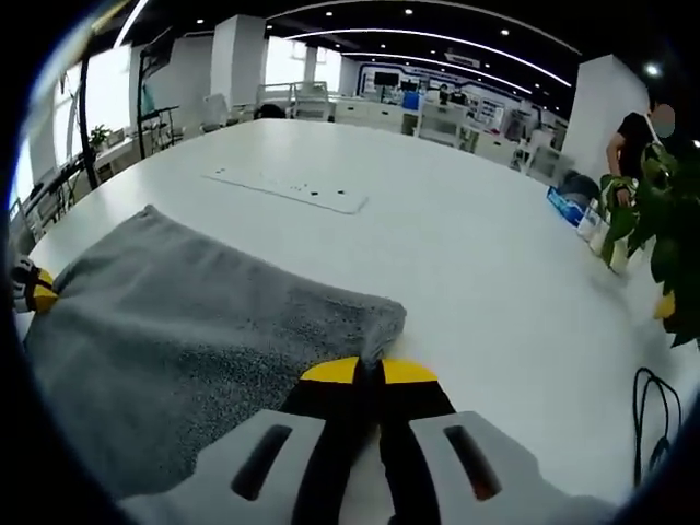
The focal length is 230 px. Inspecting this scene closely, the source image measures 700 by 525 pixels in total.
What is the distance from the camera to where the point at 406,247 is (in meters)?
0.213

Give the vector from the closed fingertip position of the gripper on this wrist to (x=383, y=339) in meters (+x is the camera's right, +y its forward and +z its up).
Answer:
(0.001, -0.004, 0.008)

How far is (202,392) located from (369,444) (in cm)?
9.0

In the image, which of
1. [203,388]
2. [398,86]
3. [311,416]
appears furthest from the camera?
[398,86]

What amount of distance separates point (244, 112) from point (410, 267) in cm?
359.7

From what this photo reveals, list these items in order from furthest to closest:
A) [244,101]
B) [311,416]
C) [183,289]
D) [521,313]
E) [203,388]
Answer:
1. [244,101]
2. [521,313]
3. [183,289]
4. [203,388]
5. [311,416]

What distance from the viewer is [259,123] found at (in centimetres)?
74.2

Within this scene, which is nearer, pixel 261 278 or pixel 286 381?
pixel 286 381

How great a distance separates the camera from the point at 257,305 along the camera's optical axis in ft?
0.441

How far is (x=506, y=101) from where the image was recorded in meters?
4.257

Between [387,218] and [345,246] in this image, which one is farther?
[387,218]

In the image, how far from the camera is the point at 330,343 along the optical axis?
4.73 inches

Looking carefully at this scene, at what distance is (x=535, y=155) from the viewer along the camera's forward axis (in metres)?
1.623

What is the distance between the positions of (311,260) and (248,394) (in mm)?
115

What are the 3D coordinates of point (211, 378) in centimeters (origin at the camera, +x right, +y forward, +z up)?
(-8.1, 9.2, -6.7)

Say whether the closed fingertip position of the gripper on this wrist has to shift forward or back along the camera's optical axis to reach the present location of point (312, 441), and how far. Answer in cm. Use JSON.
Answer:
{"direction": "back", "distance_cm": 8.0}

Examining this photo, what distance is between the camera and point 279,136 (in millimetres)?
537

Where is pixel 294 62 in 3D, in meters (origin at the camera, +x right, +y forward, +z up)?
(-1.689, 4.134, 4.801)

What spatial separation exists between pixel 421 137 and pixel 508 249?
7.568 feet

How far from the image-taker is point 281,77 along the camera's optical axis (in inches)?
160.18

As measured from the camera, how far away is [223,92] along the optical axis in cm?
276.4

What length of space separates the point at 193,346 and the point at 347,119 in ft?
8.820

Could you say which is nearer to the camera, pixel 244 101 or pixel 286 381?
pixel 286 381

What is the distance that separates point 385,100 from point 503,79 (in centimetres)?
332.6

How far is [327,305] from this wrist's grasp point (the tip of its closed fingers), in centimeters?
4.3

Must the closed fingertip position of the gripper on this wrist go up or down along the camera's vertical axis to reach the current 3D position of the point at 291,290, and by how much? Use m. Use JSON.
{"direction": "up", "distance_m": 0.032}

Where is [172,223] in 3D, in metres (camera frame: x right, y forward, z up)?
(-0.212, 0.192, 0.034)
